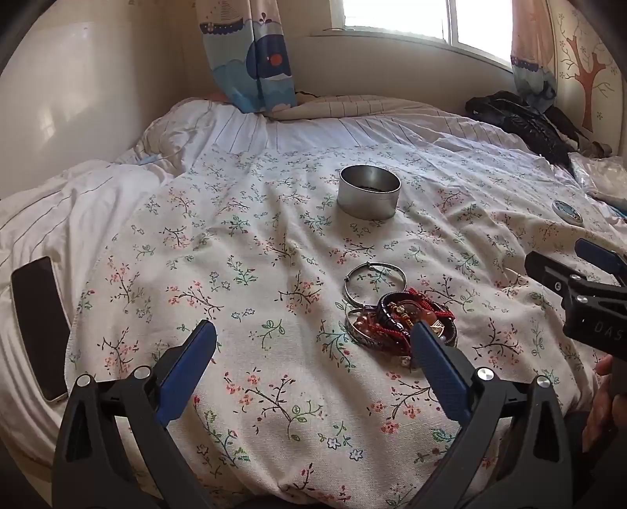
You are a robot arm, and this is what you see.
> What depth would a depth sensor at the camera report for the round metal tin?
32.4 centimetres
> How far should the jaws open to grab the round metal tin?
9.2 centimetres
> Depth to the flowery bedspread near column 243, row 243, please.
32.1 centimetres
